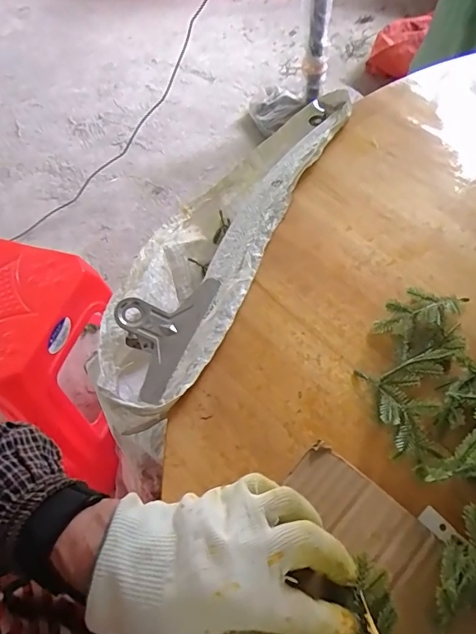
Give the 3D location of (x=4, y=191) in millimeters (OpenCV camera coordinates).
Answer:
(-852, -459, 1601)

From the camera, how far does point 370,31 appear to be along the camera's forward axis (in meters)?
2.26

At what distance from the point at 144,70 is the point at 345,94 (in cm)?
186.0

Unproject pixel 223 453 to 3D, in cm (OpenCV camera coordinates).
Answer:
(-1.1, 9.9, 32.0)

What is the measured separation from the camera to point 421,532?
28.2 centimetres

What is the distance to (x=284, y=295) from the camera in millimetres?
391

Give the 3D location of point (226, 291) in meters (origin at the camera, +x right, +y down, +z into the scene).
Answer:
(-0.010, -0.023, 0.387)

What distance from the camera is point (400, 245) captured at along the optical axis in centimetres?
42.3

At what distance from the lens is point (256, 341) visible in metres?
0.37

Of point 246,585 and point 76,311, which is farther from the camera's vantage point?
point 76,311

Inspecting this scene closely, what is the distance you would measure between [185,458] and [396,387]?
0.539 ft

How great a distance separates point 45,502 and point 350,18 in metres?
2.67

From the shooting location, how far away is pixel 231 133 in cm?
176.5

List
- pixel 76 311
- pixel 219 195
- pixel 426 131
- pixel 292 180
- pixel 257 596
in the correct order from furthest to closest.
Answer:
pixel 76 311 > pixel 219 195 > pixel 426 131 > pixel 292 180 > pixel 257 596

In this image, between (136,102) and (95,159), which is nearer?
(95,159)

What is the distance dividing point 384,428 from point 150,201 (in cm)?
144.2

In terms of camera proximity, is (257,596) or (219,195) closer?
(257,596)

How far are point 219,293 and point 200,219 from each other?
0.869 ft

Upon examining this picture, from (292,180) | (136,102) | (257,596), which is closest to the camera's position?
(257,596)

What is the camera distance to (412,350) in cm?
34.3

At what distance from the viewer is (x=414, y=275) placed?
403 mm

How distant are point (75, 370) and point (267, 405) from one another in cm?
93.5

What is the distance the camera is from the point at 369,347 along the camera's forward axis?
1.192 feet
